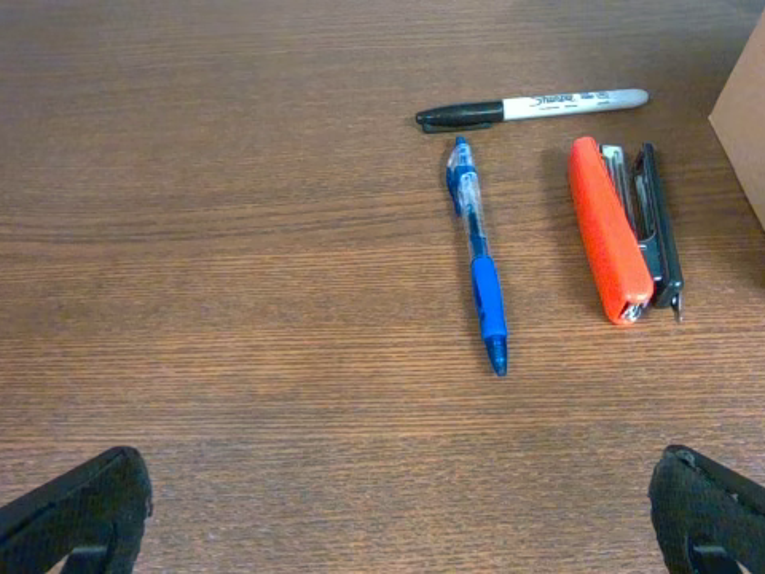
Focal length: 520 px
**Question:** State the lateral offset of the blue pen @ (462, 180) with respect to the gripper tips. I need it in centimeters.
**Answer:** Best guess: 3.0 cm to the right.

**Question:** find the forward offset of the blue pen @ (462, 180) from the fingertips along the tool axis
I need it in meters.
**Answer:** 0.197 m along the approach axis.

